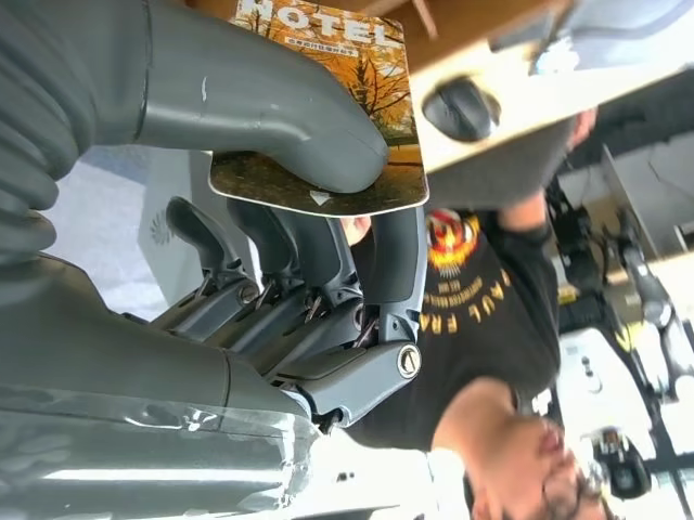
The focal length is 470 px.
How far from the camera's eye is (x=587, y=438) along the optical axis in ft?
4.765

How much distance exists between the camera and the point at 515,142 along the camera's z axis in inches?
24.23

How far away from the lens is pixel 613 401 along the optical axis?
4.780ft

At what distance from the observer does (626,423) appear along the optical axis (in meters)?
1.411
